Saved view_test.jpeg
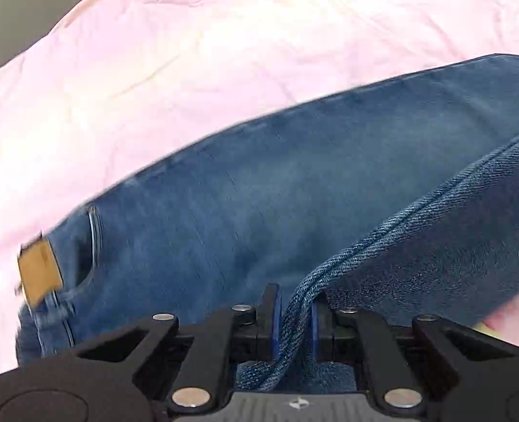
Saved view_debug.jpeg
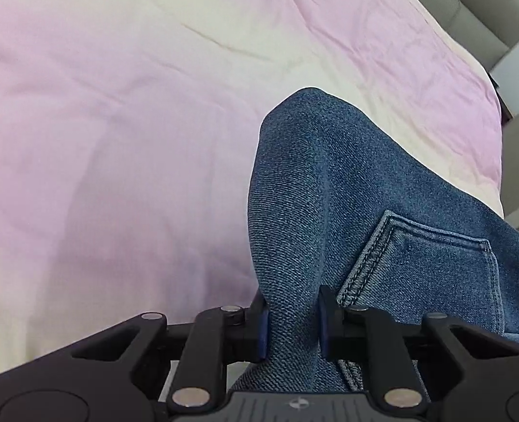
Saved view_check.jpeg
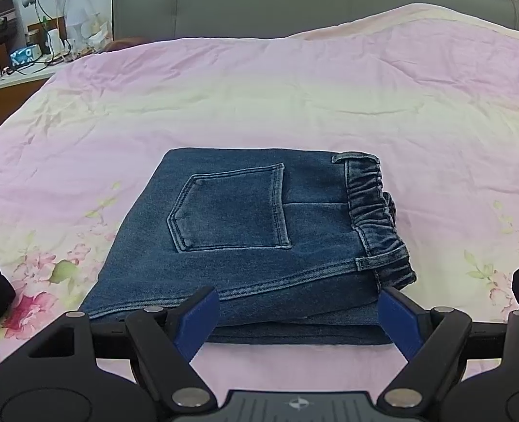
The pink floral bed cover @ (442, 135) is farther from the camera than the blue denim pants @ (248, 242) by 8.8 in.
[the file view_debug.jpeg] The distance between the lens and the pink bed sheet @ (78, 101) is 10.8 in.
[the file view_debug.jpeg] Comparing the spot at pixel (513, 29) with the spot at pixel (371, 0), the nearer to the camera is the spot at pixel (371, 0).
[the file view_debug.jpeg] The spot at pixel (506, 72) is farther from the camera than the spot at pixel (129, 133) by 37.9 in.
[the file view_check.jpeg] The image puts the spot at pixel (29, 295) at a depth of 14.4 in.
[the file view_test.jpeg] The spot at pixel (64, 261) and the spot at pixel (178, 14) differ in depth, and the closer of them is the spot at pixel (64, 261).
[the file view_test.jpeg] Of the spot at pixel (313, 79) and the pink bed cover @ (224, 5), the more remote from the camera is the pink bed cover @ (224, 5).
